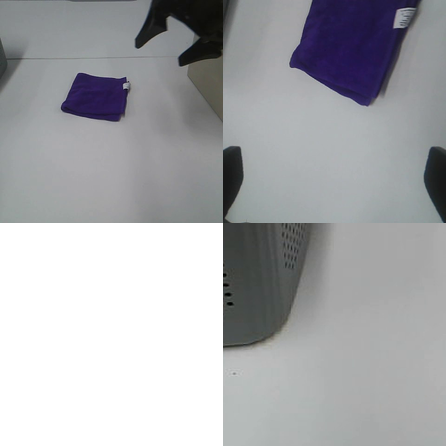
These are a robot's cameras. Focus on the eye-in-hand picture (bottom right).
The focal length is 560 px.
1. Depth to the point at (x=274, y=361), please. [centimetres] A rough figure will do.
45
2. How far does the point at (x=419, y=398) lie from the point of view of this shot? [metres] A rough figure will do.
0.43
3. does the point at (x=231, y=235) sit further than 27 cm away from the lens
yes
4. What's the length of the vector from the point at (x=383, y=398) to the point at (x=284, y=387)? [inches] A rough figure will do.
3
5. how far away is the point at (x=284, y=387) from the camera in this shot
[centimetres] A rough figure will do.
43
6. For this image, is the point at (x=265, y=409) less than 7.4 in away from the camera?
no
